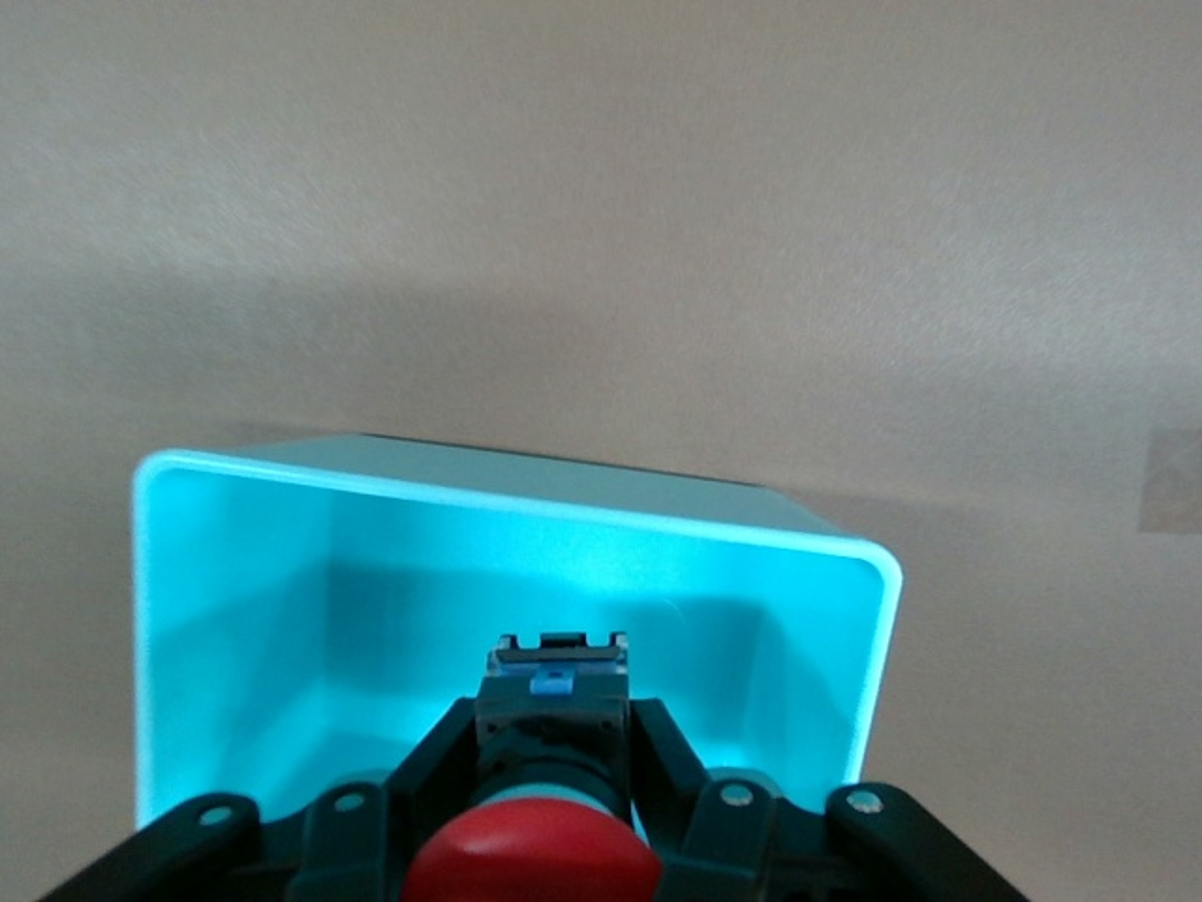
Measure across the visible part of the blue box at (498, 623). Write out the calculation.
Real size ≈ 14.4 cm
Edge pixels: (135, 632), (892, 615)
Size in pixels = √((892 - 135)² + (632 - 615)²) = 757 px
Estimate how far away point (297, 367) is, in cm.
20.4
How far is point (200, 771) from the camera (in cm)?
16.5
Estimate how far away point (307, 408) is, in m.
0.21
